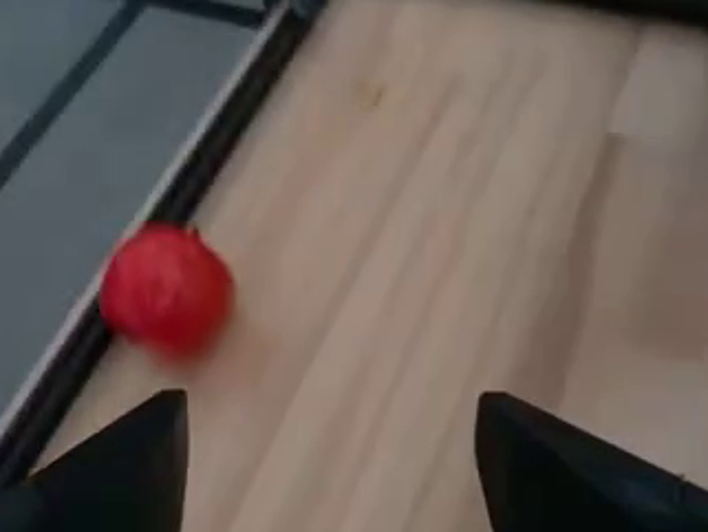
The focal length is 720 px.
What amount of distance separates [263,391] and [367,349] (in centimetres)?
7.0

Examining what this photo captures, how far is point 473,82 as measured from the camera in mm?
562

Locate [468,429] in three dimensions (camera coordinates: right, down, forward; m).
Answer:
(0.065, 0.095, 0.418)

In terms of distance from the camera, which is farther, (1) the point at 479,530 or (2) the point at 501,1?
(2) the point at 501,1

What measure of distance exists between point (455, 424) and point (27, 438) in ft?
0.857

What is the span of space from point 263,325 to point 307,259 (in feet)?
0.187

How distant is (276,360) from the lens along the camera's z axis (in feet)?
1.475

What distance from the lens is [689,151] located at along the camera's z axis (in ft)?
1.673

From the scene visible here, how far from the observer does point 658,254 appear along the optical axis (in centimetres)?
46.9

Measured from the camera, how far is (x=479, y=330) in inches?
17.74

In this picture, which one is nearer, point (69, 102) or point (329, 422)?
point (329, 422)

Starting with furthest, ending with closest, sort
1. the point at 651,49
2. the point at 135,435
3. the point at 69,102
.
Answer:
the point at 69,102 > the point at 651,49 > the point at 135,435

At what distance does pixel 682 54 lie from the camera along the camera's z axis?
0.557 m

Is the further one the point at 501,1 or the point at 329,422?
the point at 501,1

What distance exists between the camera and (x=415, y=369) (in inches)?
17.33

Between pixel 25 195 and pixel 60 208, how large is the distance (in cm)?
11.5

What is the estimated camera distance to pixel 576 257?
47.3 centimetres

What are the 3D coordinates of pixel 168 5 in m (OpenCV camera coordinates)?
(-0.529, -0.737, 2.020)

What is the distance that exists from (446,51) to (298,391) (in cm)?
30.4

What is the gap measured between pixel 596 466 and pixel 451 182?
1.446 ft

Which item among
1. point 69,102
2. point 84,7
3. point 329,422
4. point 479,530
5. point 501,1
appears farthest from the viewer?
point 84,7

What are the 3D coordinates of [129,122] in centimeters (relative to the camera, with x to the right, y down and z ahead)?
(-57.7, -36.6, 179.9)

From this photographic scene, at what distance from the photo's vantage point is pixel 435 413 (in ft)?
1.392
